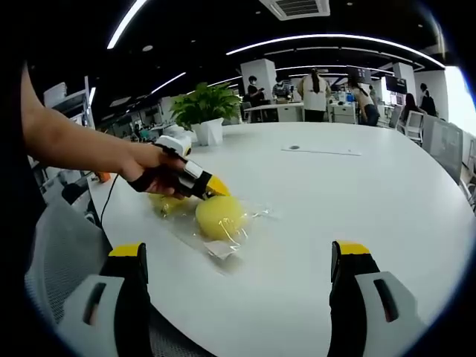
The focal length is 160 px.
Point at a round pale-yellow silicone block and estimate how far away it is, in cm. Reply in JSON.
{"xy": [220, 215], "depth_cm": 23.2}
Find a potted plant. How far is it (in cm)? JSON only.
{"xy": [201, 111], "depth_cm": 70.0}
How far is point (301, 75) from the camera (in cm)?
519.8
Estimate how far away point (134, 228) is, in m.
0.29
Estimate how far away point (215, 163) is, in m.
0.54
